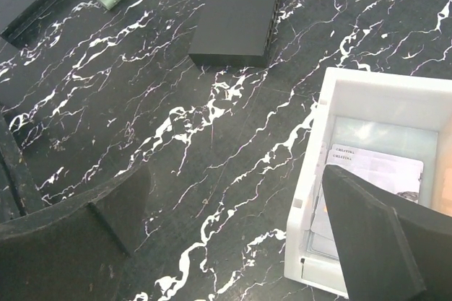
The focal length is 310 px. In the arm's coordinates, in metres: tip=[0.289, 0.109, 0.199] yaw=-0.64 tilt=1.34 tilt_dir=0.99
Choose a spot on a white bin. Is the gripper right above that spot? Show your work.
White bin: at (420, 112)
Spot straight below the gripper: (277, 228)
Gap right in the image: about 0.141 m
Gap up in the image: about 0.087 m
Image right, in the arm's axes = (cos(yaw), sin(yaw)) = (cos(-0.64), sin(-0.64)) = (0.802, -0.597)
Image up, in the arm's axes = (-sin(yaw), cos(yaw)) = (0.597, 0.802)
Move = gap right * image right + gap up * image up = 0.141 * (0.802, -0.597) + 0.087 * (0.597, 0.802) = (0.165, -0.014) m
Goal = tip + move = (0.289, 0.109) + (0.165, -0.014) = (0.454, 0.095) m
Length of the move = sqrt(0.165^2 + (-0.014)^2) = 0.166 m
Lined up (within 0.02 m)? 0.166 >= 0.02, so no
